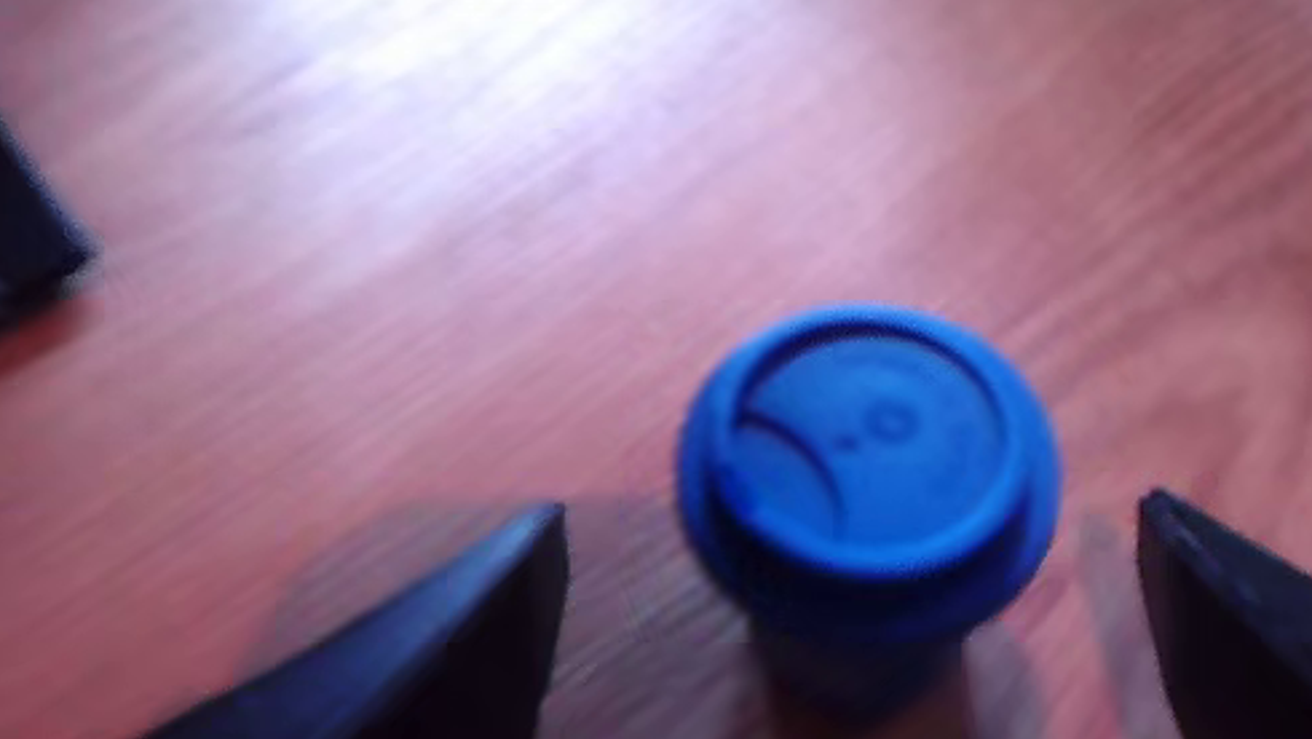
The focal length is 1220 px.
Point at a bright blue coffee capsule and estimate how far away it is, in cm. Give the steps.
Pixel: (871, 475)
Edges: (730, 357), (992, 618)
Size in the image = √((992 - 730)² + (618 - 357)²) = 370 px
Real size ≈ 3.4 cm
Distance = focal length · real size / size in the image = 1220 · 3.4 / 370 = 11.2 cm
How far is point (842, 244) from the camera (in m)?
0.181
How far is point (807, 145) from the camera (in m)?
0.194
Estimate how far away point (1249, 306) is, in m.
0.174
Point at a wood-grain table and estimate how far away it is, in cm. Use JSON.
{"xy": [1058, 17], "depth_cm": 21.5}
